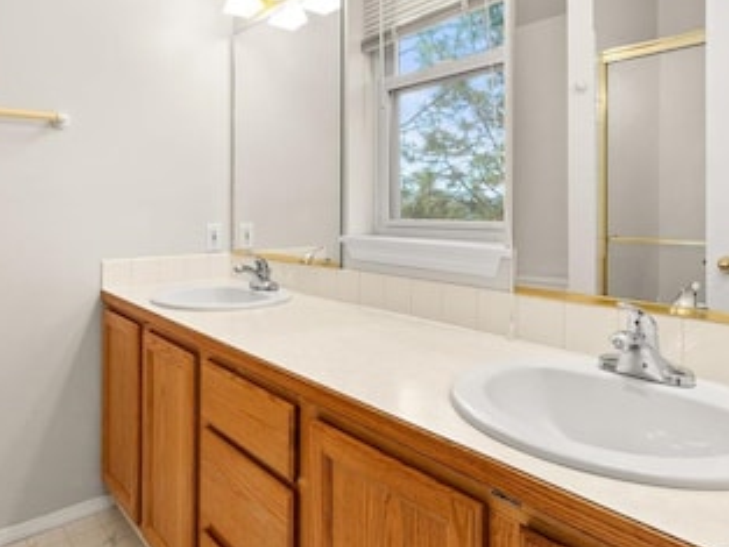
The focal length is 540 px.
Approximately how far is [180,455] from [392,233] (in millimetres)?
888

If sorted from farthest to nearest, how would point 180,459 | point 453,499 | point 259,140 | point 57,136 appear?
point 259,140 > point 57,136 > point 180,459 > point 453,499

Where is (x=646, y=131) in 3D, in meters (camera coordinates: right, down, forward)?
(0.56, -0.30, 1.11)

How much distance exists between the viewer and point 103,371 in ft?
6.78

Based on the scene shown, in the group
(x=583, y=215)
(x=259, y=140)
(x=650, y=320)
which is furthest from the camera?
(x=259, y=140)

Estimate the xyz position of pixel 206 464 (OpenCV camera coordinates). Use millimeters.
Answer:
(-403, 456, 1400)

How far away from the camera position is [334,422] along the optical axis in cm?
102

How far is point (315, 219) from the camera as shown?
1.97 meters

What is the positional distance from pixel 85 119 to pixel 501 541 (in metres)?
1.91

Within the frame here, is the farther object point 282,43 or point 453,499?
point 282,43

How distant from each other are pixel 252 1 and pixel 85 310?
1.38m

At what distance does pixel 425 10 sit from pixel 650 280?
1001mm

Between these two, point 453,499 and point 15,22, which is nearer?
point 453,499

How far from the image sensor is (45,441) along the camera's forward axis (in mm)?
1976

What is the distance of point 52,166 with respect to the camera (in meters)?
1.86

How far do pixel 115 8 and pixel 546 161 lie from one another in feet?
5.63

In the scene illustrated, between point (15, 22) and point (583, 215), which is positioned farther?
point (15, 22)

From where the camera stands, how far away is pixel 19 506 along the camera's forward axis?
1.94 metres

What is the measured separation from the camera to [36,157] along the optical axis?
1.82 metres

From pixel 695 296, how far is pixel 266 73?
1689mm

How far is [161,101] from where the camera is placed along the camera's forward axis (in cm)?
209

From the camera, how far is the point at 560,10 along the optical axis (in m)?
1.21

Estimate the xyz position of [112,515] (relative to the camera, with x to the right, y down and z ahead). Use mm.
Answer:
(-966, 888, 2133)
